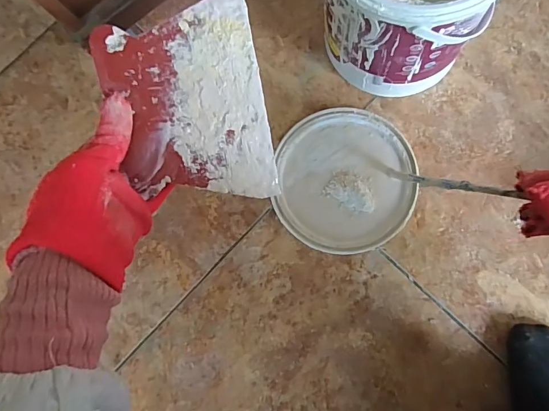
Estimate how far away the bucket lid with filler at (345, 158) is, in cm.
49.9
